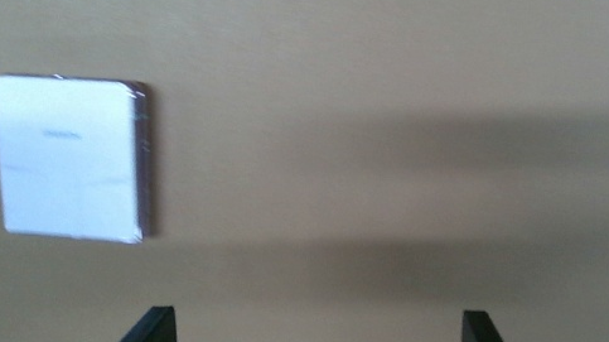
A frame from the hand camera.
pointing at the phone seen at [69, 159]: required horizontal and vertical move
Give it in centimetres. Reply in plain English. 13.9 centimeters left and 4.1 centimeters up to line up with the phone seen at [69, 159].
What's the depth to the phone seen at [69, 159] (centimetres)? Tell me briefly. 25.5 centimeters from the camera.
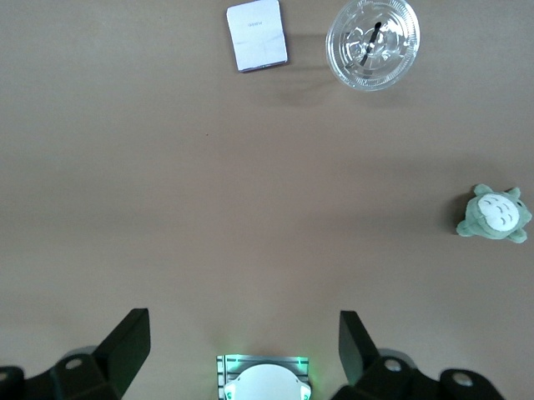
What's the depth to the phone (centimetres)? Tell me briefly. 46.2 centimeters from the camera.
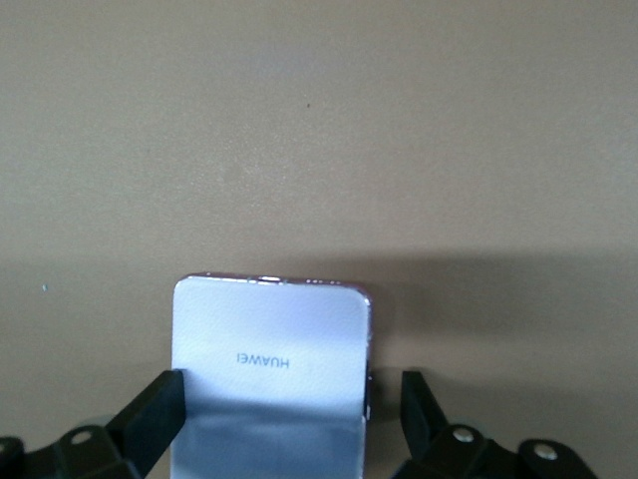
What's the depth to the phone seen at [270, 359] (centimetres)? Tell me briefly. 14.2 centimeters from the camera.
